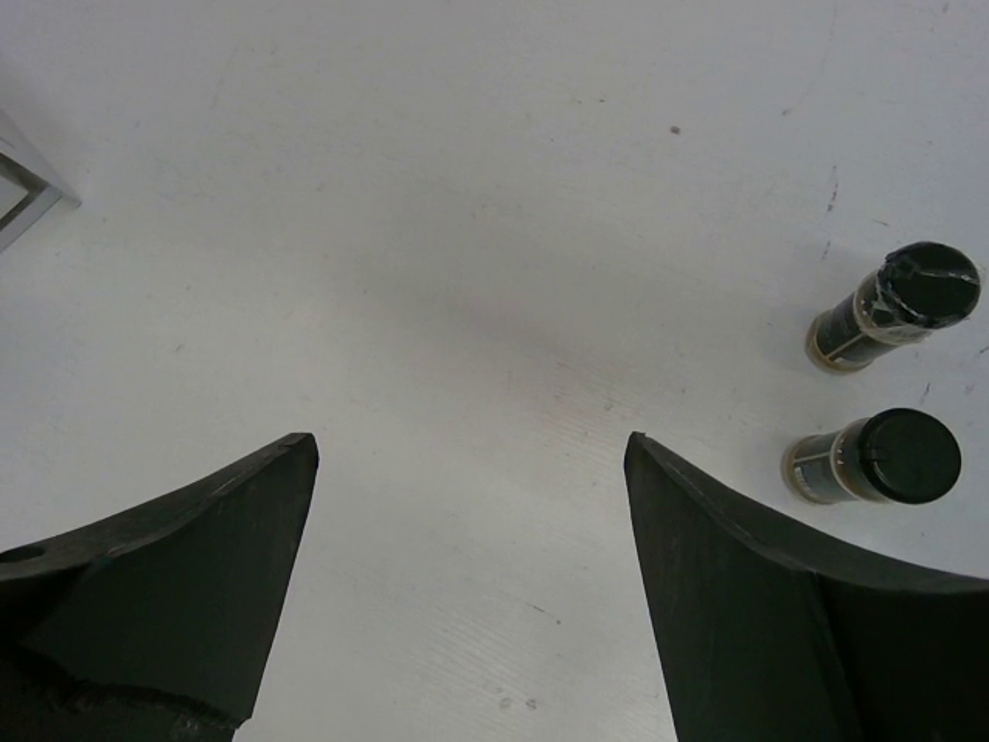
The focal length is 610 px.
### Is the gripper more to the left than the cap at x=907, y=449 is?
Yep

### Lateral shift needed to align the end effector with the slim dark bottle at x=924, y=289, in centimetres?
It comes to 19.7 cm right.

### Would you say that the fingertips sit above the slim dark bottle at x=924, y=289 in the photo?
Nope.

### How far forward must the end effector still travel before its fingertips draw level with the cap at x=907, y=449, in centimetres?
5.8 cm.

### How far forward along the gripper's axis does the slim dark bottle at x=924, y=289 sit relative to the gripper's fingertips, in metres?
0.119 m or so.

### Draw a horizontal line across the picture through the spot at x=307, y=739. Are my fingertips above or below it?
In the picture, the fingertips are above the spot at x=307, y=739.

